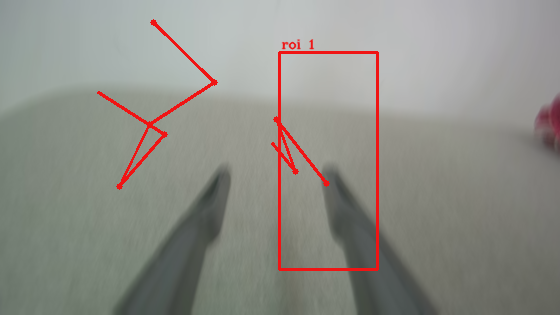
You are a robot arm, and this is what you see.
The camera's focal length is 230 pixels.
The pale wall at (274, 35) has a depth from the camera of 44 centimetres.
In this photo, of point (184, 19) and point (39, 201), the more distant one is point (184, 19).
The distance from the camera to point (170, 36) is 42 centimetres.
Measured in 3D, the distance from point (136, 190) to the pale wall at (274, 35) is 40 centimetres.
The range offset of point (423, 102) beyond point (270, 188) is 38 centimetres.
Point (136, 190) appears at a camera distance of 16 centimetres.
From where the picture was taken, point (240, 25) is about 43 centimetres away.
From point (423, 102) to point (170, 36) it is 58 centimetres.
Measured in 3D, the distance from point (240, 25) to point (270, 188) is 38 centimetres.
